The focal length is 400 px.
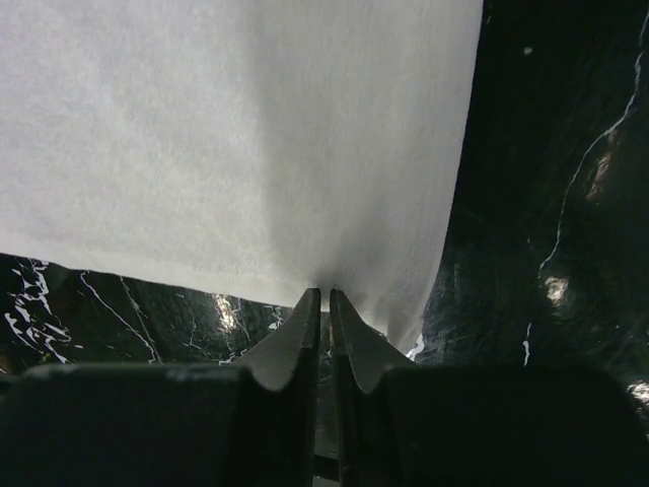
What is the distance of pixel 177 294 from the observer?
0.184 metres

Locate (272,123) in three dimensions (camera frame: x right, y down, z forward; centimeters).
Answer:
(-1.6, -3.6, 11.4)

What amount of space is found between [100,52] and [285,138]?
0.056 m

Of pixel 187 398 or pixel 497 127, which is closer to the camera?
pixel 187 398

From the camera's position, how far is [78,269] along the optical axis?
0.188 metres

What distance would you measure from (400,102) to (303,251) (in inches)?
2.42

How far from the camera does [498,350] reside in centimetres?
15.6

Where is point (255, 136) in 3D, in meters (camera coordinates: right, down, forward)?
(-0.022, -0.033, 0.118)

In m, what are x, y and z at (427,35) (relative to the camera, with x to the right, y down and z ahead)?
(0.023, -0.050, 0.092)

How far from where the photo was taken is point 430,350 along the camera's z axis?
0.543ft

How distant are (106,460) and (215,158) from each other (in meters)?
0.107

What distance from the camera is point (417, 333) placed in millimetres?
160

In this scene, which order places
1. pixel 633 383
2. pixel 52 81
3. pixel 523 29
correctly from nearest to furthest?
pixel 523 29 → pixel 52 81 → pixel 633 383

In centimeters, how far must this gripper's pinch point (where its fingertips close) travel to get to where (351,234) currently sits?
3.0

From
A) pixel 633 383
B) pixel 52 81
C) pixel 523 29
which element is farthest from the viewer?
pixel 633 383

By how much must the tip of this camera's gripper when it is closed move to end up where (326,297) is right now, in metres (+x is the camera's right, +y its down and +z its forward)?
(0.001, 0.000, 0.003)

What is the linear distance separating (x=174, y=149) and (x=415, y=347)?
0.120 metres

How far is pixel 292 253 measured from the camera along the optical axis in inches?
5.66

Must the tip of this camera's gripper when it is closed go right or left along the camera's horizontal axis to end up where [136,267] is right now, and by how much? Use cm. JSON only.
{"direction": "left", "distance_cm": 8.1}

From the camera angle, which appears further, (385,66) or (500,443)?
(385,66)

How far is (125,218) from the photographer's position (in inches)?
5.93

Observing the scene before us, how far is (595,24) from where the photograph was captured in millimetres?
85

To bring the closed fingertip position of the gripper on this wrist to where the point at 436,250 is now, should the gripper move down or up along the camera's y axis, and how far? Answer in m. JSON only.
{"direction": "up", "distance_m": 0.019}

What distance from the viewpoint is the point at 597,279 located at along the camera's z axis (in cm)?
12.5

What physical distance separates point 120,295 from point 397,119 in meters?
0.162
